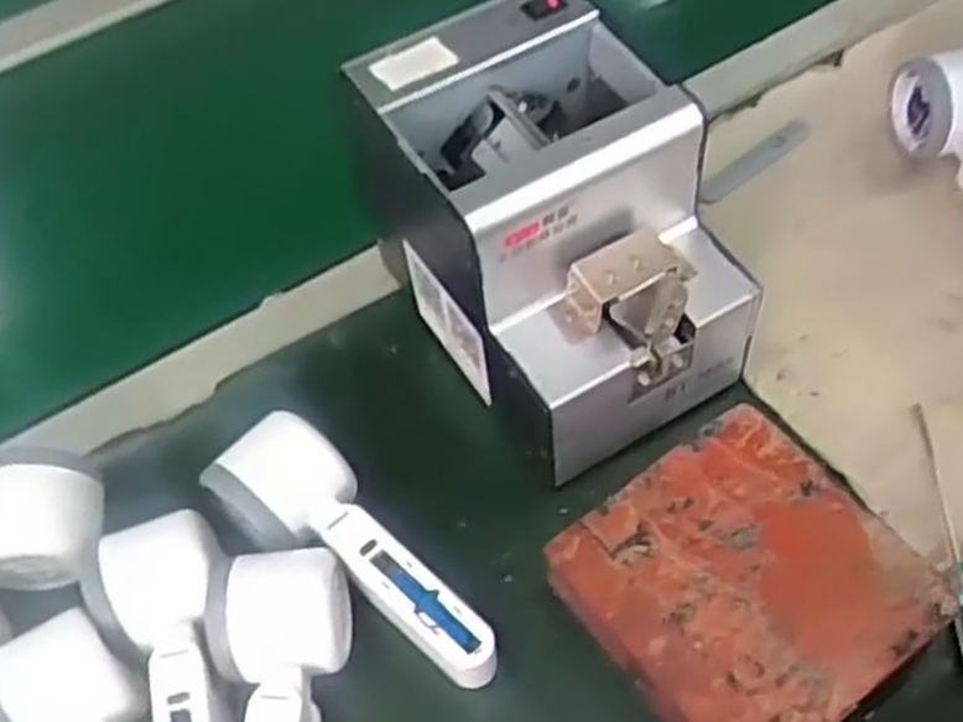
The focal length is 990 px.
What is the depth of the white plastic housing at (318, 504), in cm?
47.2
